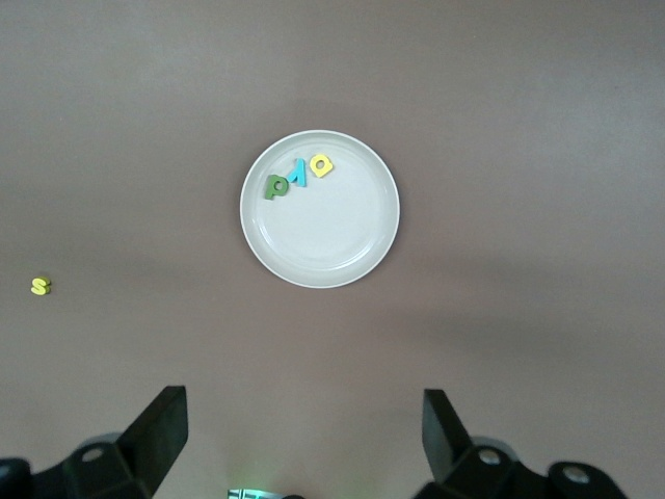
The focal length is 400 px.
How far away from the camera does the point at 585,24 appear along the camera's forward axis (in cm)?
45.9

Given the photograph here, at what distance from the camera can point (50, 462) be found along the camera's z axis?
2.113 ft

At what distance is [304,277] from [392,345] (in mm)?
161

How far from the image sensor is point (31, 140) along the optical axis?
51.4cm

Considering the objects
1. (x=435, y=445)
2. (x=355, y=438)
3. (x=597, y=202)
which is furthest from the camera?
(x=355, y=438)

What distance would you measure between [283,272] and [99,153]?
11.14 inches

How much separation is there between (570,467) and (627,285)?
1.804 ft

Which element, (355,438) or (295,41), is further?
(355,438)

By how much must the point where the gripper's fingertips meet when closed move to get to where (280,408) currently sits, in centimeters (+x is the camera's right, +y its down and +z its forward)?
(-7.2, 17.6, 44.0)

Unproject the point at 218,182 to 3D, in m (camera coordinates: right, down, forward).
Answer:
(-0.151, -0.089, 0.520)

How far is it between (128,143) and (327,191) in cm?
26.2

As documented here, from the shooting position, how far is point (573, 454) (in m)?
0.602

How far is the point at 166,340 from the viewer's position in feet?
1.909

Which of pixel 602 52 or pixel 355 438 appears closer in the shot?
pixel 602 52

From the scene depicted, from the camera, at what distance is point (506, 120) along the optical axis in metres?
0.488

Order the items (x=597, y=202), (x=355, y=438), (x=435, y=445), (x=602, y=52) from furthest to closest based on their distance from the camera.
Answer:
1. (x=355, y=438)
2. (x=597, y=202)
3. (x=602, y=52)
4. (x=435, y=445)

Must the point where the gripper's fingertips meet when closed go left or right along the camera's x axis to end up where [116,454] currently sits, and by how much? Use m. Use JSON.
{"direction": "left", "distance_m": 0.049}

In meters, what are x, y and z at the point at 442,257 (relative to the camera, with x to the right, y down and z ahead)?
(0.142, 0.008, 0.534)

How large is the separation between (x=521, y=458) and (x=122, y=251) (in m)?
0.660

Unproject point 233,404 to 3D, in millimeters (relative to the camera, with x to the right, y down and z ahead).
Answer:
(-154, 232, 605)

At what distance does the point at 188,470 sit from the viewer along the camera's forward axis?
640 mm

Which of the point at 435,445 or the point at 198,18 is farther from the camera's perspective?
the point at 198,18

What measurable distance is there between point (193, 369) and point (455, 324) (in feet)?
1.263

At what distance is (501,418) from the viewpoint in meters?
0.592

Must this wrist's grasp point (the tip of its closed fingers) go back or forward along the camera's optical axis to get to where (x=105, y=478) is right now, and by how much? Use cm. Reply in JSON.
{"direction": "back", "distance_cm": 6.7}

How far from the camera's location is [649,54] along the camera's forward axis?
1.524ft

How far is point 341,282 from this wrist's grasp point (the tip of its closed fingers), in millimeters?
364
